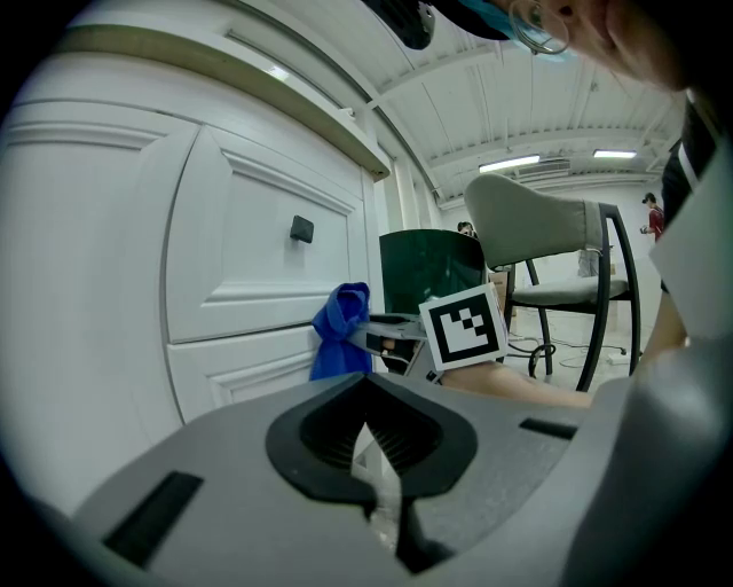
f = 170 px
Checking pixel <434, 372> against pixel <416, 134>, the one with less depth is pixel <434, 372>.
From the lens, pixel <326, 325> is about 19.9 centimetres away.
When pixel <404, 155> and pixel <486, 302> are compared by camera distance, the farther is pixel <404, 155>.
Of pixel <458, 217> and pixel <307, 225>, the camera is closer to pixel <307, 225>.
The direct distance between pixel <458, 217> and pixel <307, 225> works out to 444.8 centimetres.
